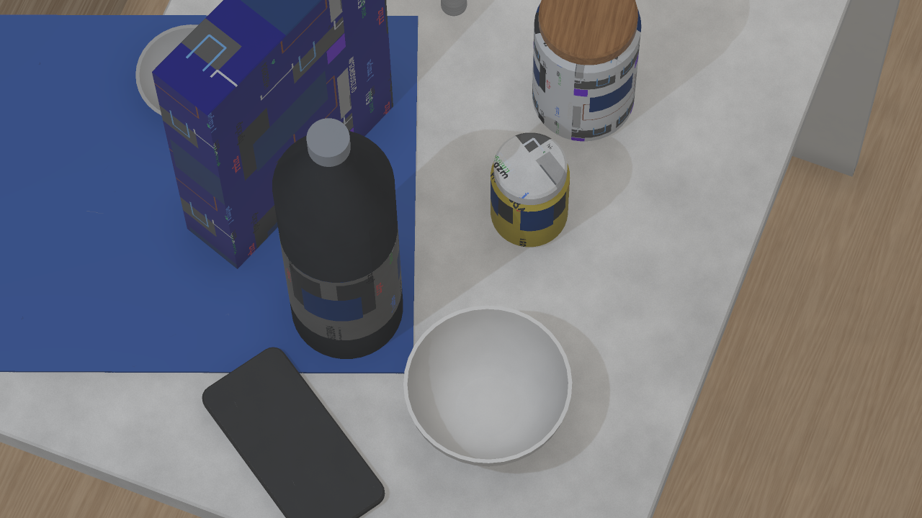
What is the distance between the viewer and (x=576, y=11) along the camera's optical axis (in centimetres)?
236.3

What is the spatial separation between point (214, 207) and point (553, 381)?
293mm

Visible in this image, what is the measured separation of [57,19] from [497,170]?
41.3 cm

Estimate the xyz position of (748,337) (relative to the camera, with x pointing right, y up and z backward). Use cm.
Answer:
(31.8, -8.6, -341.3)

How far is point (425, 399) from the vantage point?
2.377 m

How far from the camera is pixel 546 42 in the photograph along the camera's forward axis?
2.363 metres

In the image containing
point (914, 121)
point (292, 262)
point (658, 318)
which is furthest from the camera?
point (914, 121)

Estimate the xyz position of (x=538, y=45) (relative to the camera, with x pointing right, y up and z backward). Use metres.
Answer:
(0.060, 0.164, -2.378)

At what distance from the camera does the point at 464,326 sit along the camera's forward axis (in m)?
2.383

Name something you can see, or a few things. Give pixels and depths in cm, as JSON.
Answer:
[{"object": "bottle", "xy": [339, 240], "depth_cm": 219.6}, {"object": "jar", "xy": [585, 65], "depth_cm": 236.2}]

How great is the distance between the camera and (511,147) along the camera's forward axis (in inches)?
93.60

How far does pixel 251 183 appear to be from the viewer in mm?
2340

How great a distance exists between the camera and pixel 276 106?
89.79 inches

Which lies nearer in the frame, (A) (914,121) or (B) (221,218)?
(B) (221,218)

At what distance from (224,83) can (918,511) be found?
54.20 inches

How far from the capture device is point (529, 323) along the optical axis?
2369mm

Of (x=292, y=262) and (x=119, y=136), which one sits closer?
(x=292, y=262)

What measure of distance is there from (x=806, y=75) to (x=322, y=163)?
0.527m
